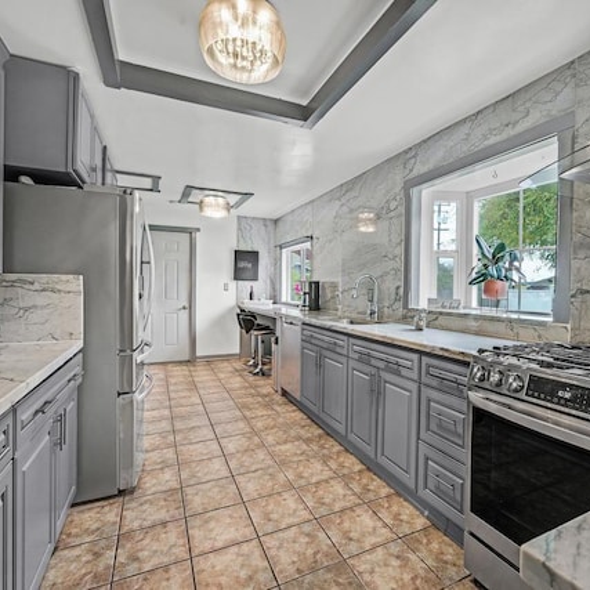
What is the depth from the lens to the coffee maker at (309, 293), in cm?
460.9
